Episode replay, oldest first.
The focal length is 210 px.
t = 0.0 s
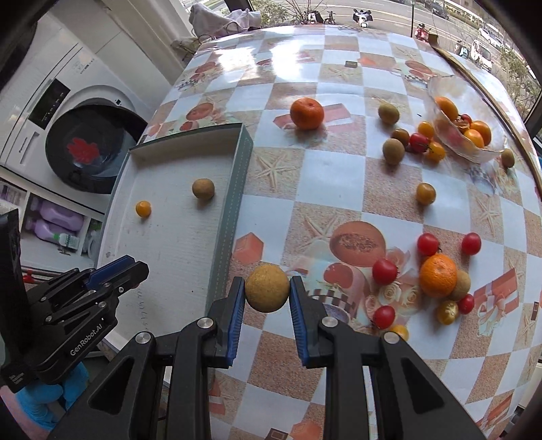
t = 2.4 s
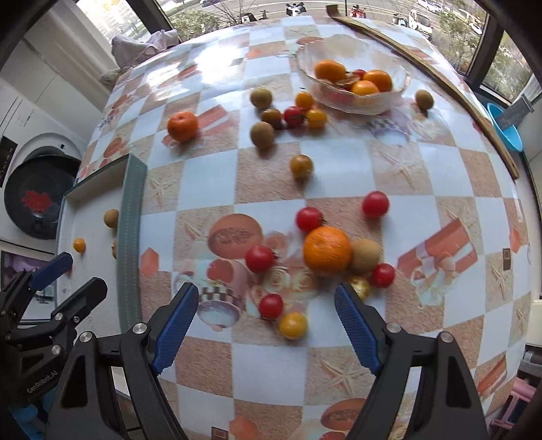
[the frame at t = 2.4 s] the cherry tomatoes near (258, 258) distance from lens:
6.2 inches
